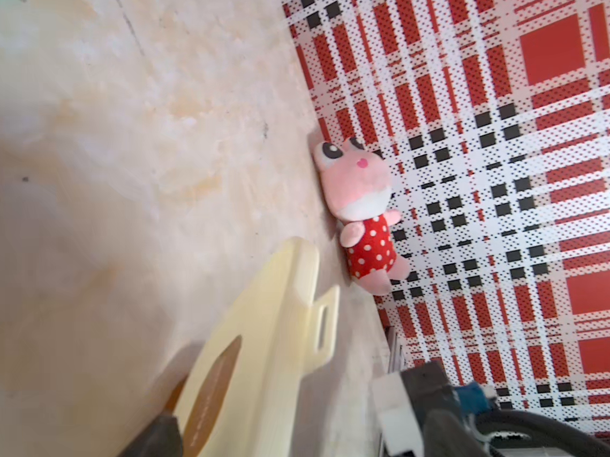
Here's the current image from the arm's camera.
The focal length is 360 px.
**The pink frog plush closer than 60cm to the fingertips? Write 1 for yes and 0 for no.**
1

